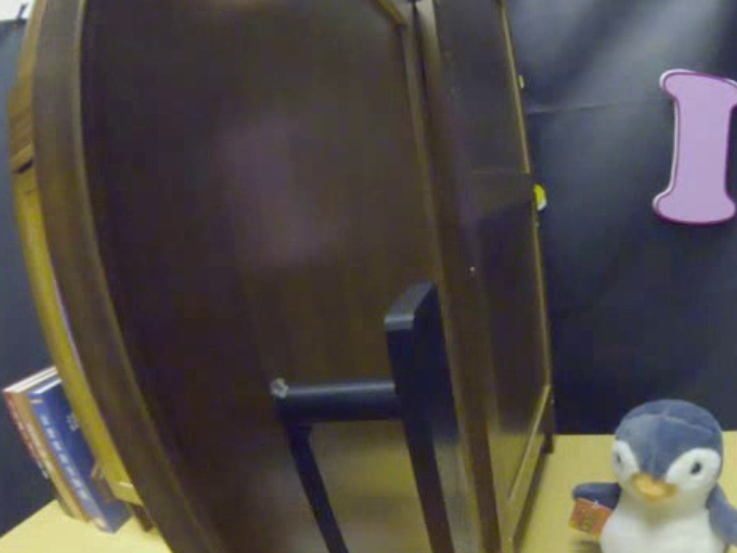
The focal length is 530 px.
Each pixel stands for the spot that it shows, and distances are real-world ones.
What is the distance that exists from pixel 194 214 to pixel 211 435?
71mm

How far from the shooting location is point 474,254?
1.175ft

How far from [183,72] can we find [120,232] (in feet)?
0.189

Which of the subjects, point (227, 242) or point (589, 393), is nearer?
point (227, 242)

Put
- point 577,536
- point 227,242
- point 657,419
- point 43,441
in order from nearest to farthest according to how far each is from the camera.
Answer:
point 227,242
point 657,419
point 577,536
point 43,441

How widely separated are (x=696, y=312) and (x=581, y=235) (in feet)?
0.825

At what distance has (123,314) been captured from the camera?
11.9 centimetres

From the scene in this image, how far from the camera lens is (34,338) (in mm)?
842

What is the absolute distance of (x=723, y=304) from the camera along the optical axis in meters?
0.709

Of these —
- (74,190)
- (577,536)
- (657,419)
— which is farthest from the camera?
(577,536)

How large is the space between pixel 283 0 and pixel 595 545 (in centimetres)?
60.7

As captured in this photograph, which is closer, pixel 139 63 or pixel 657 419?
pixel 139 63

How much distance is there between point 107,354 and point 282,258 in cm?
7.5

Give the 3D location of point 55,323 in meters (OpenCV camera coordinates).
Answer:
(-0.395, 0.043, 0.548)

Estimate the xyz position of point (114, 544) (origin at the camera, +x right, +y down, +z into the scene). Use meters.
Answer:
(-0.421, 0.428, 0.615)

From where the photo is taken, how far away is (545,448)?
0.646m

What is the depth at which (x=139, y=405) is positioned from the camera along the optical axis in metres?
0.120

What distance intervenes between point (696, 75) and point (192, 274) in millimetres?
870

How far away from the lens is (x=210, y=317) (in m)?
0.144

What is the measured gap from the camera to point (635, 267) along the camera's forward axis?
76.7 centimetres

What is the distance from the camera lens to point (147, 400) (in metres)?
0.121

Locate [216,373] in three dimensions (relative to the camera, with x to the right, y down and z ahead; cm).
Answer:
(-4.5, 3.0, 14.2)

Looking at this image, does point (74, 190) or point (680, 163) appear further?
point (680, 163)
